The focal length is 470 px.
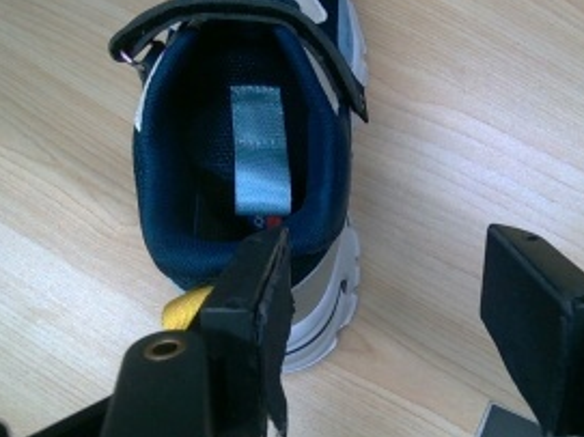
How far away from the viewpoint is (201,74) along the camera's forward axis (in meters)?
0.193

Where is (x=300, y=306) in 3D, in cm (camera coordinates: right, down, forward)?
(0.4, 3.3, 17.5)

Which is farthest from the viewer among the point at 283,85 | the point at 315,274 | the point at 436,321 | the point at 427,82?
the point at 427,82

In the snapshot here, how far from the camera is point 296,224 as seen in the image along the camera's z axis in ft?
0.482

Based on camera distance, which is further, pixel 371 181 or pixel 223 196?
pixel 371 181

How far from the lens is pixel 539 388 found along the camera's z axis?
0.075 m

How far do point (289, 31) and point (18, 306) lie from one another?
187mm

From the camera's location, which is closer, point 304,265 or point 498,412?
point 304,265

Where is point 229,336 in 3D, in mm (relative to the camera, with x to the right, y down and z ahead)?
(-9, 18, 73)

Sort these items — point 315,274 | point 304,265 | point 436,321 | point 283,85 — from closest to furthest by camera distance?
point 304,265, point 315,274, point 283,85, point 436,321

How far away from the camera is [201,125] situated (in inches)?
7.36

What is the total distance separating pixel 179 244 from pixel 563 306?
99mm

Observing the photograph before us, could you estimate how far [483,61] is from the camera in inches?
9.52

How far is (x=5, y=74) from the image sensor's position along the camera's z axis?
27.0cm

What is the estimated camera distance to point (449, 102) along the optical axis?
0.784 feet

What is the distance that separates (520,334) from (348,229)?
5.26 inches

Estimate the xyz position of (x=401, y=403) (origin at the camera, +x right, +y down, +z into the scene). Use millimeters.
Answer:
(51, 85, 209)

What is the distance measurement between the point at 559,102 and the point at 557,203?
0.056m

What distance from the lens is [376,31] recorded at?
0.253 meters

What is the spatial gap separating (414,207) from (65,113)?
0.616ft

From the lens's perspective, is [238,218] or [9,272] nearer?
[238,218]

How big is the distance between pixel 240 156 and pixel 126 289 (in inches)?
3.99

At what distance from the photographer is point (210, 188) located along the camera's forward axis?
0.189 m
